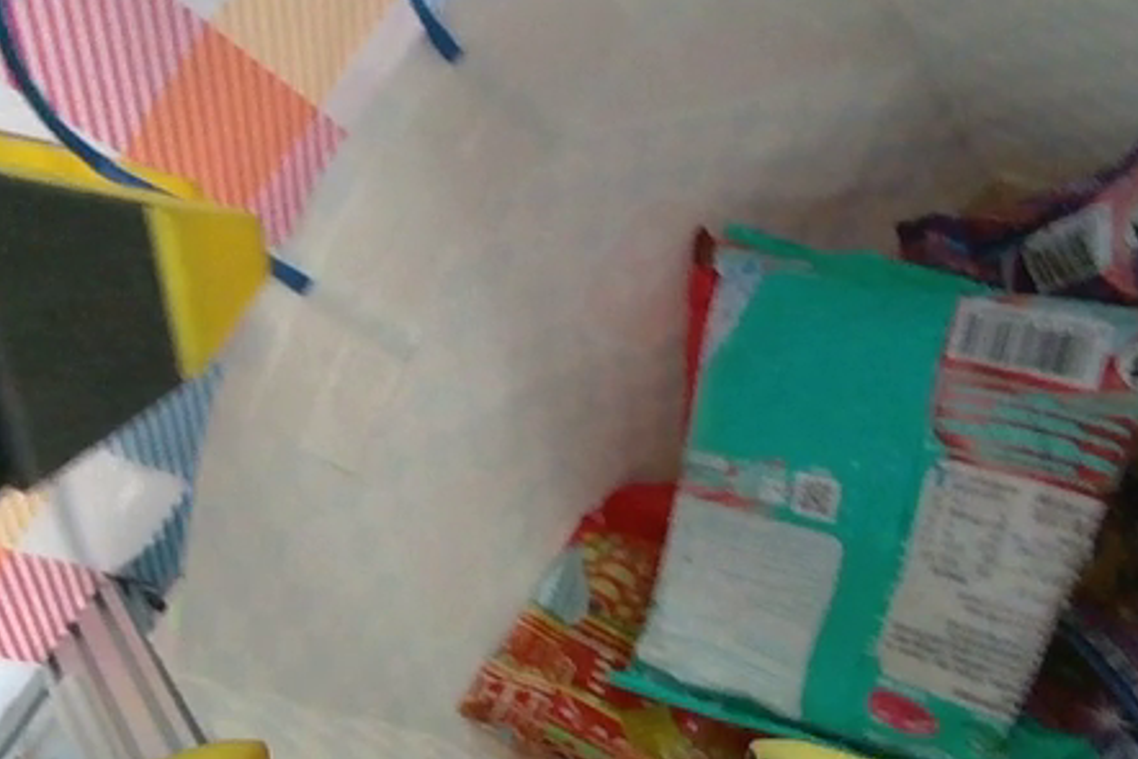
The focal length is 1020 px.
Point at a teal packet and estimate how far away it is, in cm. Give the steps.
Location: (863, 487)
Opposite edges: (683, 462), (1093, 548)
Size in the image = √((1093 − 683)² + (548 − 462)²) = 419 px
Real size ≈ 11.2 cm
Distance from the camera = focal length × real size / size in the image = 1020 × 11.2 / 419 = 27.3 cm
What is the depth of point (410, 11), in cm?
62.8
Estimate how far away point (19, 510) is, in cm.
64.8
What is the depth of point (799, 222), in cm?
34.8
